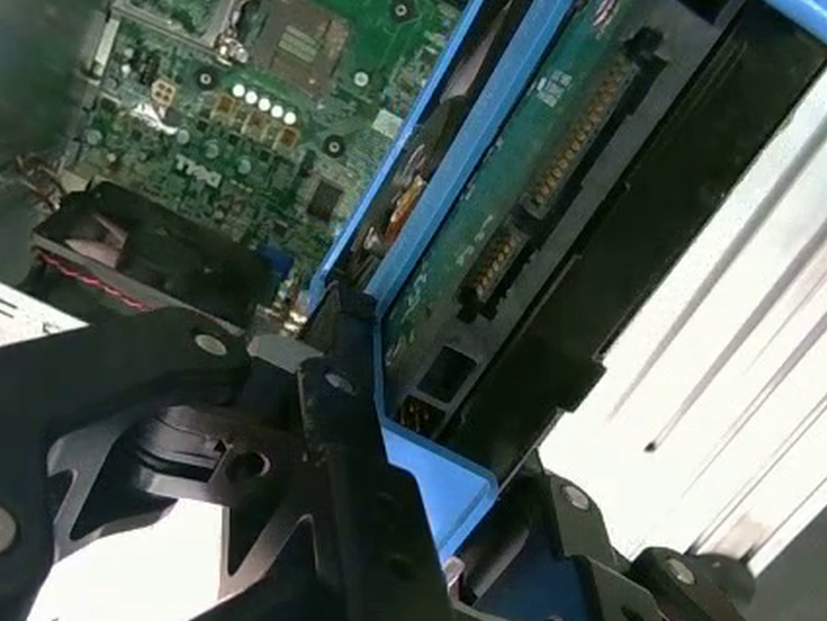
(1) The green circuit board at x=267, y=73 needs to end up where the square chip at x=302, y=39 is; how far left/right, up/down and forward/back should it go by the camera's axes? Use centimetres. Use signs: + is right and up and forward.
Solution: (1.9, 1.3, -0.8)
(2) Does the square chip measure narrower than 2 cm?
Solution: Nope
